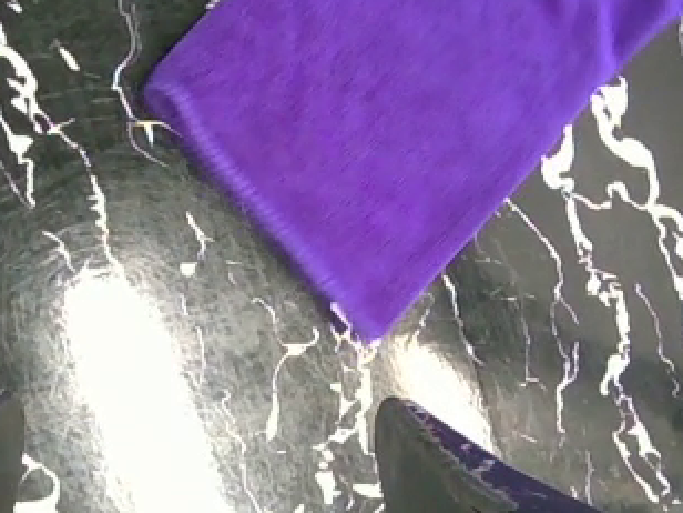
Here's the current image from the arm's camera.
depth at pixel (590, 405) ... 43.4 centimetres
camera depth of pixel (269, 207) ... 35.5 centimetres
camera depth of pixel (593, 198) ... 44.1 centimetres
